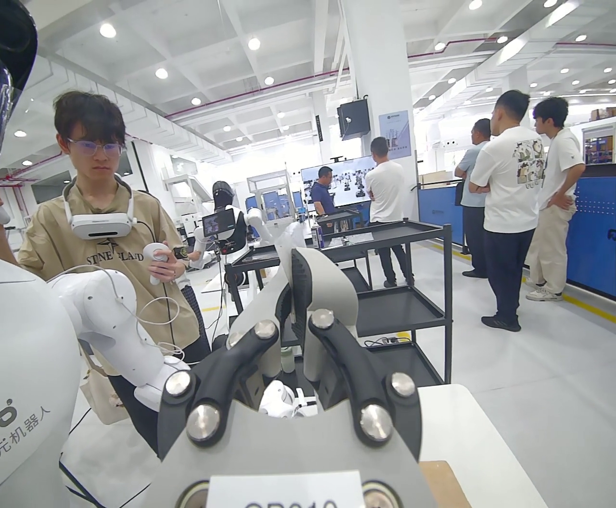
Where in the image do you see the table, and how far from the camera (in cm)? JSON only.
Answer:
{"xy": [482, 433], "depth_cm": 56.3}

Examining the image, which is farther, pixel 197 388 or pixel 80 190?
pixel 80 190

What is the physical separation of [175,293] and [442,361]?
1468 millimetres

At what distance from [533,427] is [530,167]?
1.309m

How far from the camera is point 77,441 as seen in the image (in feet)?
4.017

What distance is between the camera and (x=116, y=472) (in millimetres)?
1058

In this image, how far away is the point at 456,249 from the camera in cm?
286.8

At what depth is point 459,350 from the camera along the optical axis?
140.8 centimetres

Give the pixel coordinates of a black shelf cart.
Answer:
(401, 270)

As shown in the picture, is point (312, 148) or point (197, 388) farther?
point (312, 148)

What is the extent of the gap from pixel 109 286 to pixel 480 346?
183.4cm

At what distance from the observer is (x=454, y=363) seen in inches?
52.34

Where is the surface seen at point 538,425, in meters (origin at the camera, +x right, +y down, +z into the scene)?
(1.042, 0.737, 0.926)

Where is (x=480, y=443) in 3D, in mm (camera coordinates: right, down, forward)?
(444, 464, 544)

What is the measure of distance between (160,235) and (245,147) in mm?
5217

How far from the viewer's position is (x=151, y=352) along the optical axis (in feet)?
1.653

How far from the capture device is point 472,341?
4.769ft

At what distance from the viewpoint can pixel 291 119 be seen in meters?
5.112

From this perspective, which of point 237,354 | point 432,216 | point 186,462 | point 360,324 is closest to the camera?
point 186,462
